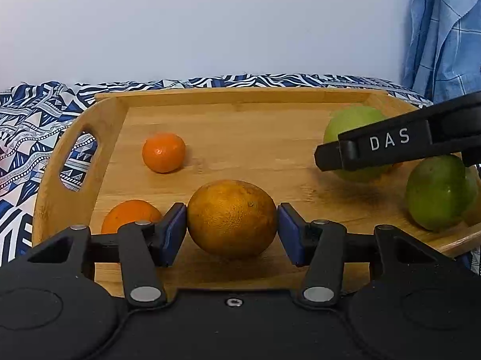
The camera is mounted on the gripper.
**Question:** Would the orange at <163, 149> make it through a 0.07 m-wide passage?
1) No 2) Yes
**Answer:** 2)

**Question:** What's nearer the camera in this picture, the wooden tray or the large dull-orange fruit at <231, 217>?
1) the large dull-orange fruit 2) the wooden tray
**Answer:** 1)

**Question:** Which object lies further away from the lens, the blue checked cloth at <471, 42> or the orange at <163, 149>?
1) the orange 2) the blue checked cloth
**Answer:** 2)

